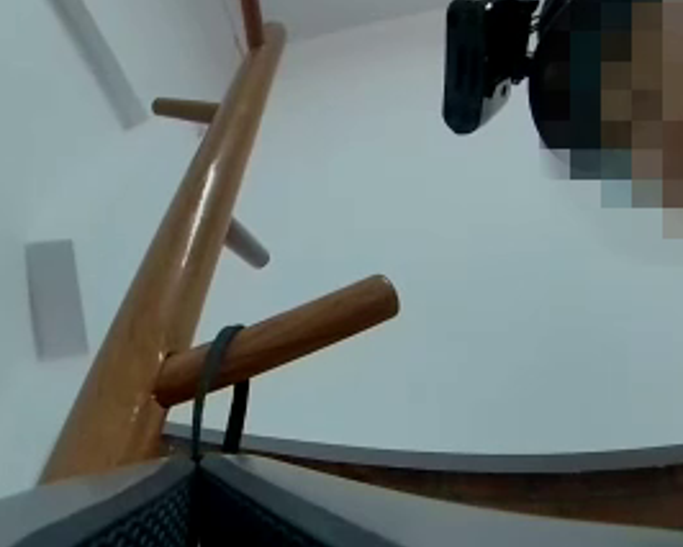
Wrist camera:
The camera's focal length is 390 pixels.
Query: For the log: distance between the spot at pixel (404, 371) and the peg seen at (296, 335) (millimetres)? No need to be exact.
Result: ~444 millimeters.
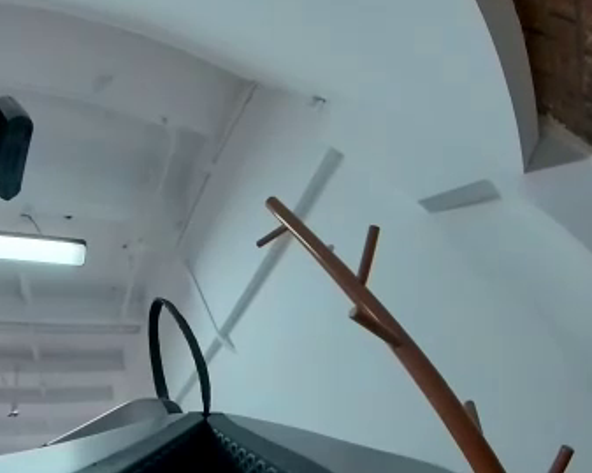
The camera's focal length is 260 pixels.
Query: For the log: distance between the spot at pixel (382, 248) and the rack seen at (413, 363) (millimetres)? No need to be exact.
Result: ~725 millimeters.
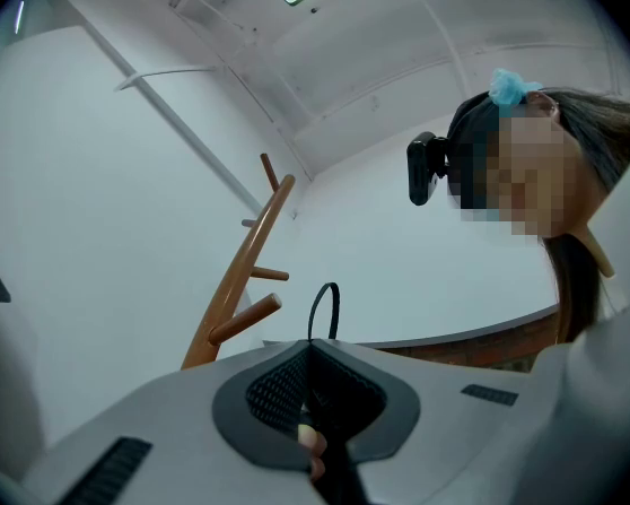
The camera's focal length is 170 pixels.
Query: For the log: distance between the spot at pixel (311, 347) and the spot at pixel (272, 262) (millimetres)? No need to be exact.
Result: ~821 millimeters.
